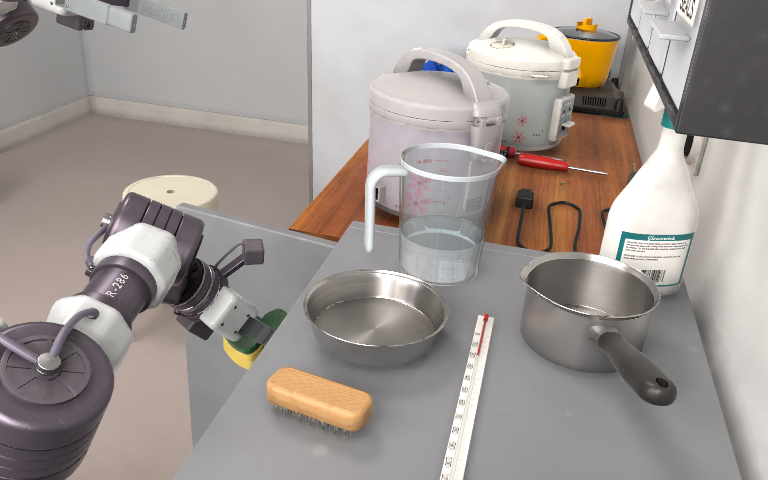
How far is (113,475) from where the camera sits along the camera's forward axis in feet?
5.289

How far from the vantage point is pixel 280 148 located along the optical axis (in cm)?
367.4

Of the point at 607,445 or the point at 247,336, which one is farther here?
the point at 247,336

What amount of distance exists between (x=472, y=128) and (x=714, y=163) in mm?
332

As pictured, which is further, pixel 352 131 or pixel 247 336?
pixel 352 131

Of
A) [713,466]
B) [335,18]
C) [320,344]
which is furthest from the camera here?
[335,18]

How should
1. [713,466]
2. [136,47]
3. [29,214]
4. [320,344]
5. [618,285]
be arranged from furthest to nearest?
[136,47] > [29,214] > [618,285] > [320,344] > [713,466]

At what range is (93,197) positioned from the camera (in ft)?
9.752

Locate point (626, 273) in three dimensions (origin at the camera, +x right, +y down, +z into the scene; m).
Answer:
(0.268, 0.037, 0.788)

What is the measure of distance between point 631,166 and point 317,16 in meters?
1.129

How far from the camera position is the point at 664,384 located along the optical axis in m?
0.554

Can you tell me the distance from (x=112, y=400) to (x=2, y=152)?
2055 millimetres

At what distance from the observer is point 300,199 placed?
3096mm

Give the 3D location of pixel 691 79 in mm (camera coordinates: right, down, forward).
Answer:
(155, -81, 360)

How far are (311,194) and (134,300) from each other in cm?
187.3

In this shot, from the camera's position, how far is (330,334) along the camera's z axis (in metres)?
0.733

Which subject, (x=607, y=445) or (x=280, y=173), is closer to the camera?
(x=607, y=445)

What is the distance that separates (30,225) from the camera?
2704 mm

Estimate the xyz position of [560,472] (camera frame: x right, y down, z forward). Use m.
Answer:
(0.147, 0.193, 0.593)

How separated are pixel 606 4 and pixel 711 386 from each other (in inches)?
58.87

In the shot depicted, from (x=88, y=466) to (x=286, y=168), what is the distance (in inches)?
78.64

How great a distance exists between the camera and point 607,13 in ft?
6.442

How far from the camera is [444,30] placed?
6.871ft
